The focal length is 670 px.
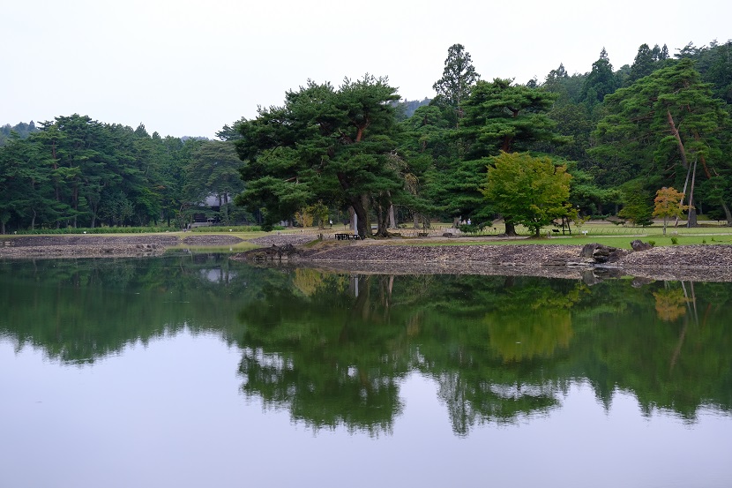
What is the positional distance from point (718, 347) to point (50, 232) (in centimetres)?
7233

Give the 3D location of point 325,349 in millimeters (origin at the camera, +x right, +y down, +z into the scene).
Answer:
(-906, 2390, 15164)

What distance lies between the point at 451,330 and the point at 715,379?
680cm

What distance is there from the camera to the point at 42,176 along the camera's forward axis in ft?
239

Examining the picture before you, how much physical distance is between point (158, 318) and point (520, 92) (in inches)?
1272

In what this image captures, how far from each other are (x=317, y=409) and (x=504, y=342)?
632 cm

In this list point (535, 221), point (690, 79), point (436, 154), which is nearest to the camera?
point (535, 221)

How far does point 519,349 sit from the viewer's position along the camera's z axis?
14.8m

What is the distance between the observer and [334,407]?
1080cm

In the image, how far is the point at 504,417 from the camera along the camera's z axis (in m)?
10.2

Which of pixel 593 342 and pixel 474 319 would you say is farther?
pixel 474 319

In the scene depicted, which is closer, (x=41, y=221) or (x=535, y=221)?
(x=535, y=221)

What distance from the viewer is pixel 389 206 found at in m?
46.7

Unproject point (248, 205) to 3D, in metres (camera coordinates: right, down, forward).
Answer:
(-8.02, -2.64, 45.75)

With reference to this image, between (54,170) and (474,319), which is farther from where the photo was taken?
(54,170)

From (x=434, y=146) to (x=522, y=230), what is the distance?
13.4m

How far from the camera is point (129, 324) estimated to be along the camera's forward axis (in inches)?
771

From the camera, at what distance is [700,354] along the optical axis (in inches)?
544

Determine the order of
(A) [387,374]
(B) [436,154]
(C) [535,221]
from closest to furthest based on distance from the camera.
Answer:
(A) [387,374] < (C) [535,221] < (B) [436,154]

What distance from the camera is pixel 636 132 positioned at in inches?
2386

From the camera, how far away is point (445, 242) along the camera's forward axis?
139 feet

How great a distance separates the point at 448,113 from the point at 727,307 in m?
47.3

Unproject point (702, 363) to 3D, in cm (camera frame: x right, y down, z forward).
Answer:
(656, 232, 1309)
